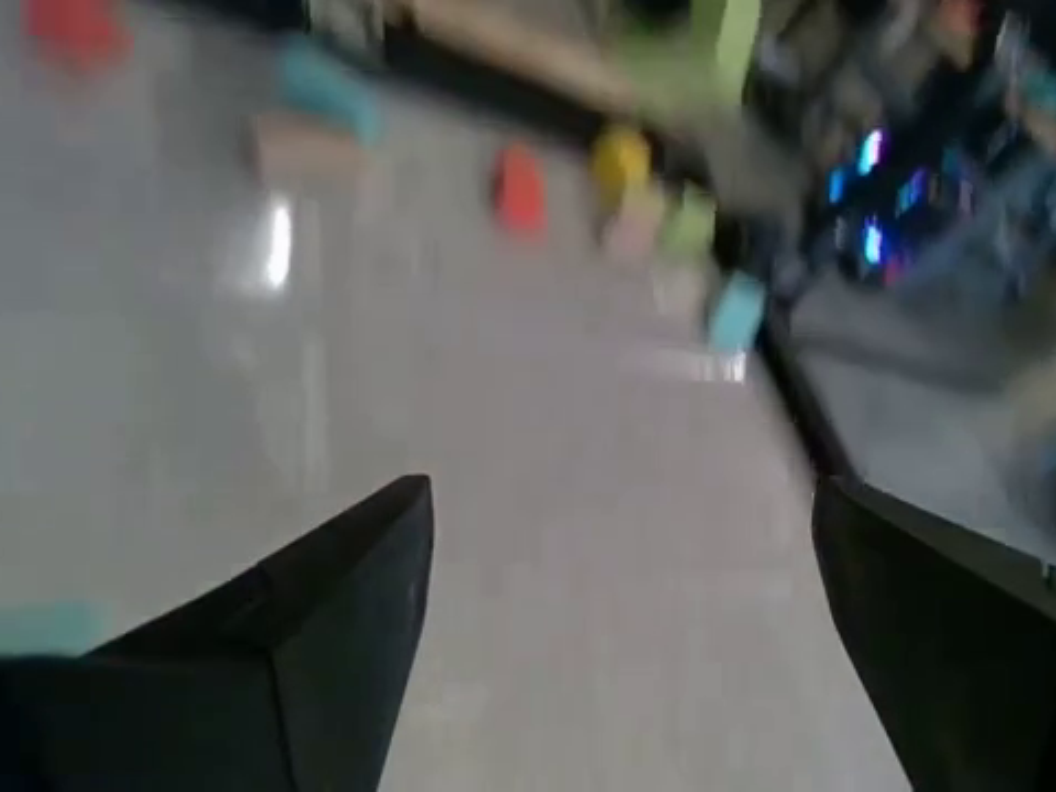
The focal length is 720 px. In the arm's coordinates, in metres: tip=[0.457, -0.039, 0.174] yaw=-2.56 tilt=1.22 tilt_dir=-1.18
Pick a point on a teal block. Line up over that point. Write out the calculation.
Teal block: pixel (324, 91)
Spot straight below the gripper: below the image
Error right in the image: about -0.090 m
Error up in the image: about 0.350 m
Image right, in the arm's axes = (cos(yaw), sin(yaw)) = (cos(-2.56), sin(-2.56)) = (-0.836, -0.549)
Image up, in the arm's axes = (-sin(yaw), cos(yaw)) = (0.549, -0.836)
Move = error right * image right + error up * image up = -0.090 * (-0.836, -0.549) + 0.350 * (0.549, -0.836) = (0.267, -0.243) m
Target = tip + move = (0.457, -0.039) + (0.267, -0.243) = (0.724, -0.282) m
Length of the move = sqrt(0.267^2 + (-0.243)^2) = 0.361 m
Lined up already (within 0.02 m)? 0.361 >= 0.02, so no
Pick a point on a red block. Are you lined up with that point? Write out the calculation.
Red block: pixel (520, 179)
Spot straight below the gripper: below the image
Error right in the image: about 0.038 m
Error up in the image: about 0.371 m
Image right, in the arm's axes = (cos(yaw), sin(yaw)) = (cos(-2.56), sin(-2.56)) = (-0.836, -0.549)
Image up, in the arm's axes = (-sin(yaw), cos(yaw)) = (0.549, -0.836)
Move = error right * image right + error up * image up = 0.038 * (-0.836, -0.549) + 0.371 * (0.549, -0.836) = (0.172, -0.331) m
Target = tip + move = (0.457, -0.039) + (0.172, -0.331) = (0.629, -0.370) m
Length of the move = sqrt(0.172^2 + (-0.331)^2) = 0.373 m
Lined up (within 0.02 m)? 0.373 >= 0.02, so no
